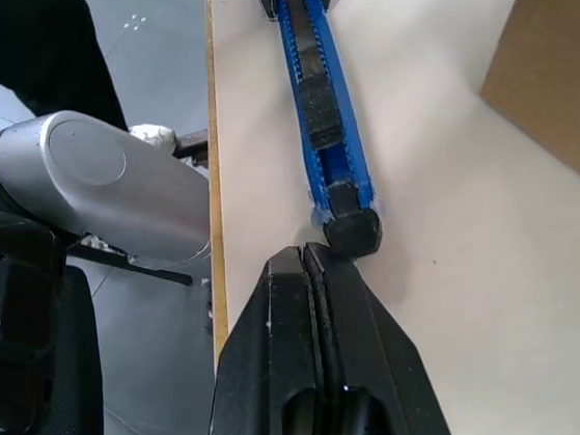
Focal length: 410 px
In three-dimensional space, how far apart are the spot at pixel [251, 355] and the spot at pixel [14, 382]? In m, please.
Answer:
Looks like 0.190 metres.
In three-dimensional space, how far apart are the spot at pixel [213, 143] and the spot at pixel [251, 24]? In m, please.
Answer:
Looks like 0.056 metres.
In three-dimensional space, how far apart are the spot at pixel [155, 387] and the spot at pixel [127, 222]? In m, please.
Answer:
Looks like 0.638 metres.
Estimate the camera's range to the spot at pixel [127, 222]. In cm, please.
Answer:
That's 28.9 centimetres.
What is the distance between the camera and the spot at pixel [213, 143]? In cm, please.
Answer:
Close to 13.3 centimetres.
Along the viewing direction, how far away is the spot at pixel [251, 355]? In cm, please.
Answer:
The spot at pixel [251, 355] sits about 6.2 centimetres away.
